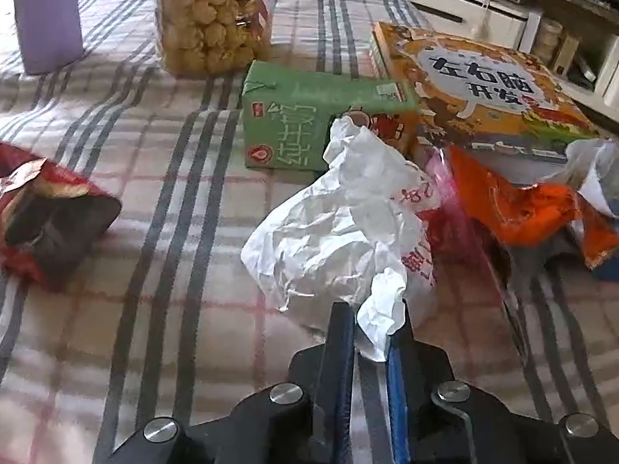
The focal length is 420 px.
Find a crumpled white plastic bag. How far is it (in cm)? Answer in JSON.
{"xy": [343, 233], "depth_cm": 12.3}
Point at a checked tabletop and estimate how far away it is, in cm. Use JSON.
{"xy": [29, 353], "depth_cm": 11.2}
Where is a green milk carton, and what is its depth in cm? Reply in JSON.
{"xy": [310, 116], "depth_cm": 19.8}
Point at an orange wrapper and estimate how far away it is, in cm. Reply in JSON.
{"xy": [517, 199], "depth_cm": 16.5}
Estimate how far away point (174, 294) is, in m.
0.150
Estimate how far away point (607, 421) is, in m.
0.134
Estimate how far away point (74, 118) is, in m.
0.223
